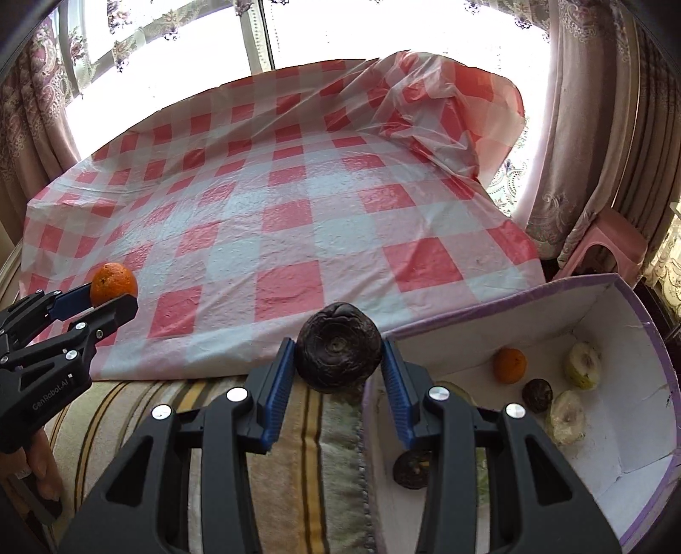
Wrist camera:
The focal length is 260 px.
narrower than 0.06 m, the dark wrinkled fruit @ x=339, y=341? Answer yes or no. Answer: yes
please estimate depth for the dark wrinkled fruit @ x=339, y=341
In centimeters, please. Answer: 11.3 cm
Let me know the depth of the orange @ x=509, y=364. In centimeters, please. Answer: 22.0 cm
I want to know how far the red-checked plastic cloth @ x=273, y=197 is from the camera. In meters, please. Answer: 0.321 m
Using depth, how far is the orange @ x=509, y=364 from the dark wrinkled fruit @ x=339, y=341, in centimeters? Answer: 21.4 cm
